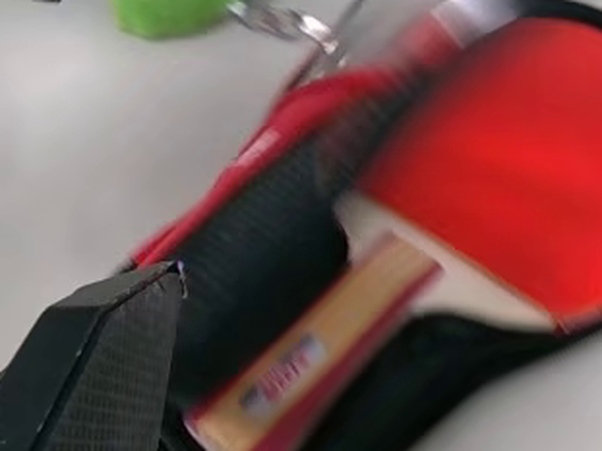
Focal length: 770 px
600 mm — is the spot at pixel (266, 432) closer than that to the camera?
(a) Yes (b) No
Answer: (a) Yes
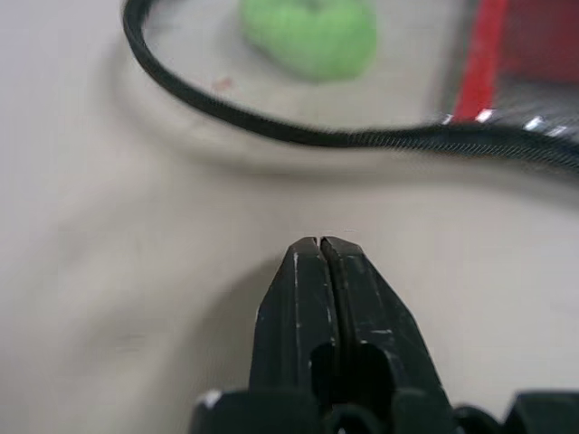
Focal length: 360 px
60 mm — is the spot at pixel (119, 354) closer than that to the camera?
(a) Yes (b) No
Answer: (b) No
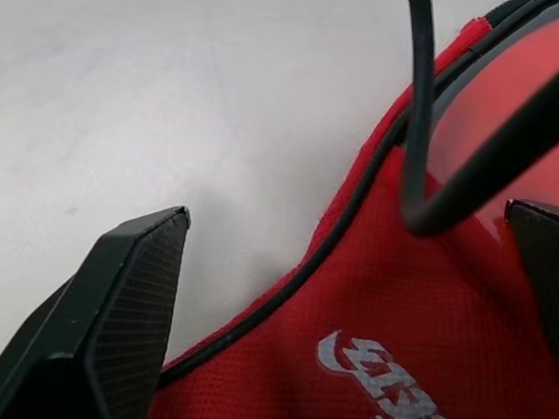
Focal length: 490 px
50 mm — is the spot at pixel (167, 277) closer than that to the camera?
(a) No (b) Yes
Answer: (a) No
